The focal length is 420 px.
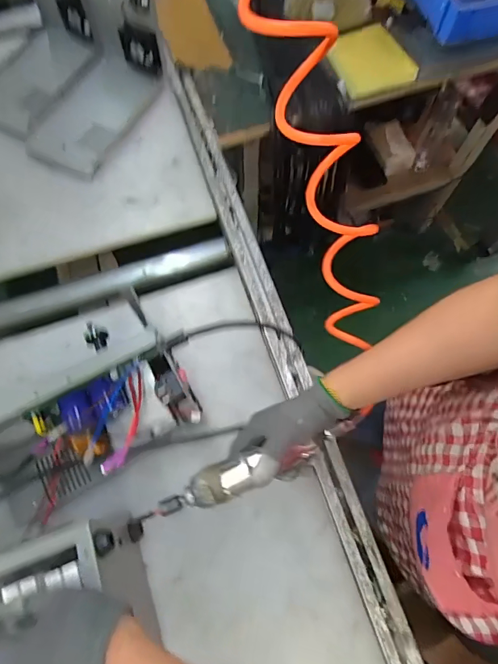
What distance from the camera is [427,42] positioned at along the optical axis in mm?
830

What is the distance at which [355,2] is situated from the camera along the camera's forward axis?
81.3 centimetres

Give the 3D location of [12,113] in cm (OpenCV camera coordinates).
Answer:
(-45.5, -42.1, 77.6)

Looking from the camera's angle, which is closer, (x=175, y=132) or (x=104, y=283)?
(x=104, y=283)

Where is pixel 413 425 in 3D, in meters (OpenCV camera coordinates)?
(0.241, 0.137, 0.624)

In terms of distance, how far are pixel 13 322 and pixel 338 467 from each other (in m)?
0.550

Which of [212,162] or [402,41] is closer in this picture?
[212,162]

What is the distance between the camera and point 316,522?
22.28 inches

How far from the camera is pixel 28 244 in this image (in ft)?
2.176

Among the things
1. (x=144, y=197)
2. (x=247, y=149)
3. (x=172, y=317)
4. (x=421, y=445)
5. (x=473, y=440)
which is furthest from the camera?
(x=247, y=149)

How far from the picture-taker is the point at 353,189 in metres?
1.242

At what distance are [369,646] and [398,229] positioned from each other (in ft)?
4.431

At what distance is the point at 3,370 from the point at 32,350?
47mm

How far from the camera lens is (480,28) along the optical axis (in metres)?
0.811

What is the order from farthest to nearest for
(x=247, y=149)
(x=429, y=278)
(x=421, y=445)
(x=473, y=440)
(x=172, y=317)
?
(x=429, y=278) > (x=247, y=149) > (x=172, y=317) > (x=421, y=445) > (x=473, y=440)

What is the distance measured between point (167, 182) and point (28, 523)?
0.572 metres

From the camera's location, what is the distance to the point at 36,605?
0.360m

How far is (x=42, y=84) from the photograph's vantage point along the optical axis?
2.630ft

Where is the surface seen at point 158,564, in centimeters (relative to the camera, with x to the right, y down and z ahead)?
(-11.3, 28.9, 52.6)

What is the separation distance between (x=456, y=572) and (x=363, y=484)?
0.505 m

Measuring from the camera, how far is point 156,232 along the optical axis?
71.1 cm

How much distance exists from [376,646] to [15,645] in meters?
0.389

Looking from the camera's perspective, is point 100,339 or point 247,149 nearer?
point 100,339
